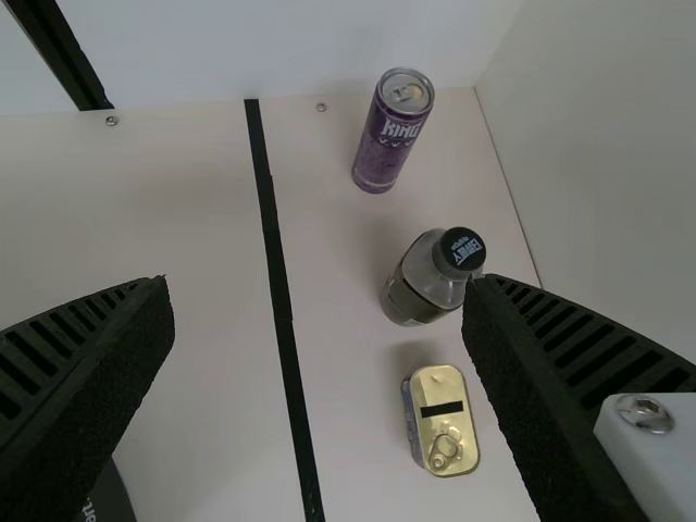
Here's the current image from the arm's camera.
Q: What width must the gripper clear to close on the purple can in mm?
A: 54
Q: What gripper opening do I need for the black cap in mm?
A: 41
